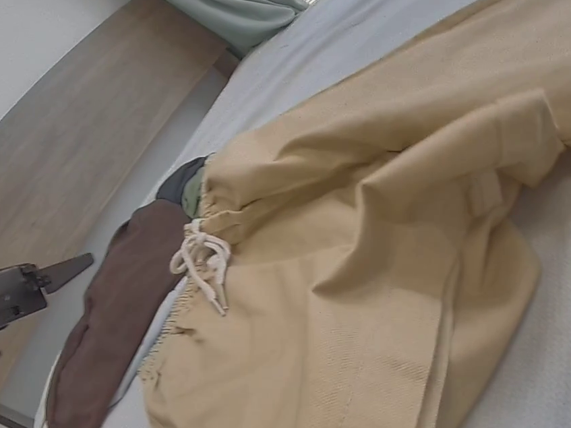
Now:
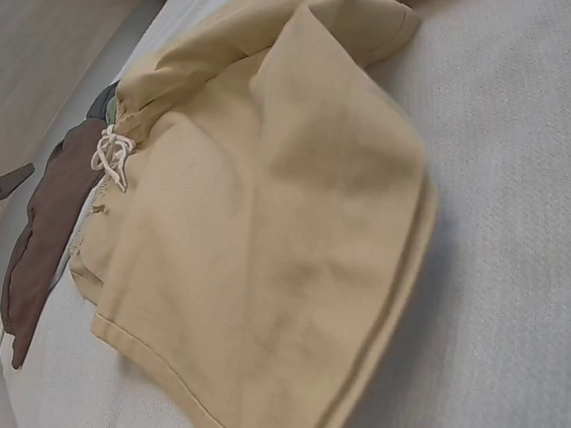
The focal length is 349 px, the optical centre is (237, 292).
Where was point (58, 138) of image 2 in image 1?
[121, 216]
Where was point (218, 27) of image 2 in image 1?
[406, 117]
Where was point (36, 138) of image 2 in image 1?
[93, 211]
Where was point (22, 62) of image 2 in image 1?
[84, 129]
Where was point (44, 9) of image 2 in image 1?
[109, 75]
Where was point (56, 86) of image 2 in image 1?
[119, 157]
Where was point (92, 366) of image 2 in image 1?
out of view
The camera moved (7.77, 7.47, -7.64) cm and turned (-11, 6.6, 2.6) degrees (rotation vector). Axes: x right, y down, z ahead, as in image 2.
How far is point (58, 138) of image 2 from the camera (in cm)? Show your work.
In image 1: (121, 216)
Lens distortion: too large to triangulate
Depth: about 91.7 cm
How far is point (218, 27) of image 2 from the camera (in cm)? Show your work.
In image 1: (406, 117)
Lens distortion: too large to triangulate
Depth: about 22.1 cm
